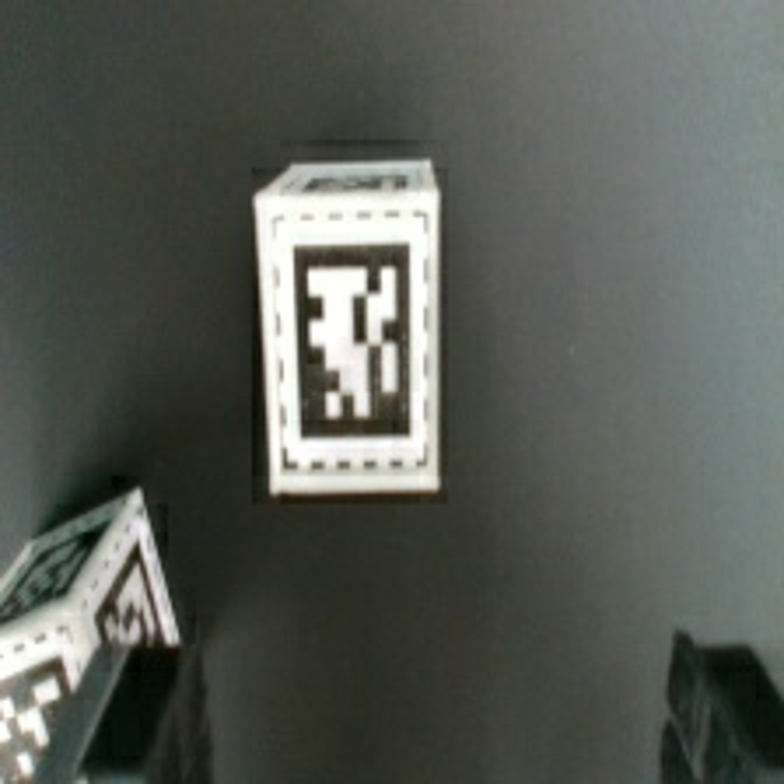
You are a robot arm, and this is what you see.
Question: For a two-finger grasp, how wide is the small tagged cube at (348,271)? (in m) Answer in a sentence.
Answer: The real-world width of the small tagged cube at (348,271) is close to 0.030 metres.

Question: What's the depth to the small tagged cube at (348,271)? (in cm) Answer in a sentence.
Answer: In this image, the depth of the small tagged cube at (348,271) is roughly 9.4 centimetres.

